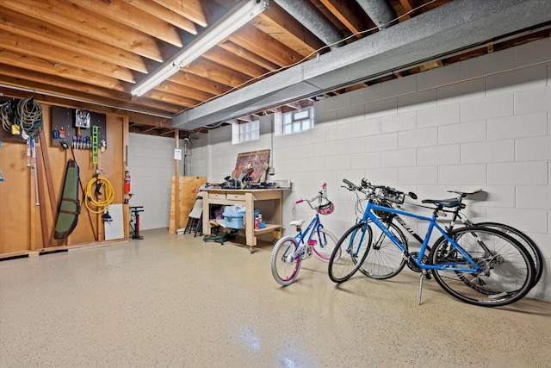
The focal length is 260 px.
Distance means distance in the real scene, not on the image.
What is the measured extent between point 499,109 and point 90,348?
4.05 metres

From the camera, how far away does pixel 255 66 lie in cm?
347

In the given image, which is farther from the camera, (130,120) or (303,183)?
(130,120)

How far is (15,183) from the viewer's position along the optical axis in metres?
3.94

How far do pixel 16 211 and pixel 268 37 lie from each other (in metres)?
4.50

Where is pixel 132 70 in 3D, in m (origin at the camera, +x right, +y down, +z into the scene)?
(-2.00, -1.59, 3.62)

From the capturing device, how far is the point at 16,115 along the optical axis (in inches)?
147

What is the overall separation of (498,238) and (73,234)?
5.96 m

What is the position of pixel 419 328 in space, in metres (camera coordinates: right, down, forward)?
(1.10, 1.11, 1.98)

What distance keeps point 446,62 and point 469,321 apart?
265cm

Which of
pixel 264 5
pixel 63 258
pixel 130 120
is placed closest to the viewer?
pixel 264 5

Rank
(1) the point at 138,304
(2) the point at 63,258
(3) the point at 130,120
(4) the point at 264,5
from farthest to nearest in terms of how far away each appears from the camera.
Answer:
(3) the point at 130,120 > (2) the point at 63,258 > (1) the point at 138,304 > (4) the point at 264,5

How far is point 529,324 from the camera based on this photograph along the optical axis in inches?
79.8

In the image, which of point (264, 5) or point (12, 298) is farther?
point (12, 298)

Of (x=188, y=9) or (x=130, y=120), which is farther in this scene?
(x=130, y=120)

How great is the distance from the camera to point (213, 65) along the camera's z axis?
3432 millimetres

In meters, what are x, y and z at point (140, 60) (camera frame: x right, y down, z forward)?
(-1.70, -1.55, 3.27)

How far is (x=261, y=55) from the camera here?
2.91 metres

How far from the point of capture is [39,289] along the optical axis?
8.92ft

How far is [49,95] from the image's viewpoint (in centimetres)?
409

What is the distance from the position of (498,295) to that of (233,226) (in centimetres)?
335

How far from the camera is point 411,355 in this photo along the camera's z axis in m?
1.67

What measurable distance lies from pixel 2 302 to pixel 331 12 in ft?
13.3
